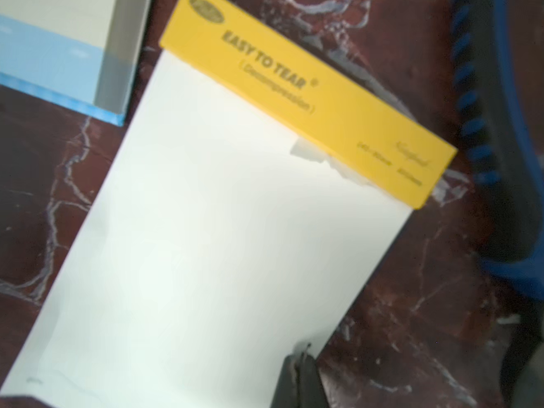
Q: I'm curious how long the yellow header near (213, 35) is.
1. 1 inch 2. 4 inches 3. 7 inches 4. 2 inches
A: 2. 4 inches
